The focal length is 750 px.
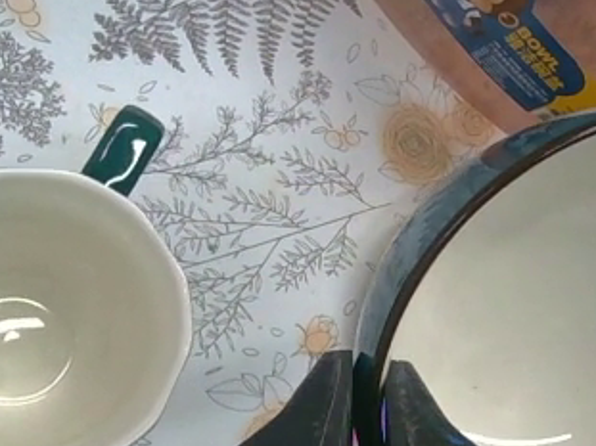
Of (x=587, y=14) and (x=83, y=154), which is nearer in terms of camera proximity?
(x=587, y=14)

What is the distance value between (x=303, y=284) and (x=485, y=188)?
23.6 cm

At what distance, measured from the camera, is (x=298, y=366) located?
0.346 metres

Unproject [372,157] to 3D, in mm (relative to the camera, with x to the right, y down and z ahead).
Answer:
(39, -33, 385)

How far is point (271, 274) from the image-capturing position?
35.1 centimetres

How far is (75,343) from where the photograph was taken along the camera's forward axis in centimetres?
29.8

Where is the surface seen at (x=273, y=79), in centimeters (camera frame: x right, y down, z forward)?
(-1.1, -6.9, 37.3)

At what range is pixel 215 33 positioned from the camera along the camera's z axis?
1.202 ft

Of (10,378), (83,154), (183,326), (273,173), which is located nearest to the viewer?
(183,326)

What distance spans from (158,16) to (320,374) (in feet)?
0.869

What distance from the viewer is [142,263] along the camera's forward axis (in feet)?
0.733

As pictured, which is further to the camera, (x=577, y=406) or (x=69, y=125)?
(x=69, y=125)

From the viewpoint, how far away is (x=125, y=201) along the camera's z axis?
219 millimetres

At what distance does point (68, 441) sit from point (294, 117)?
0.683 ft

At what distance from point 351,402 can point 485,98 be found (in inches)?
11.39

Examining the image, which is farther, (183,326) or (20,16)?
(20,16)

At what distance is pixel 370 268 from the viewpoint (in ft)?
1.217

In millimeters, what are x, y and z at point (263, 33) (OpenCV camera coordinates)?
(-16, -91, 376)

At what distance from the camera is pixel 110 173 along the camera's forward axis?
0.231 m

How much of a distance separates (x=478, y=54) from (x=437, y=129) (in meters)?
0.055

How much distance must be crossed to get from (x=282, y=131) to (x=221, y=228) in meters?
0.058

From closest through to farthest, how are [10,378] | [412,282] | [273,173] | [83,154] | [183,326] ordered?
[412,282], [183,326], [10,378], [83,154], [273,173]

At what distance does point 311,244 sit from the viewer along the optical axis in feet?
1.188
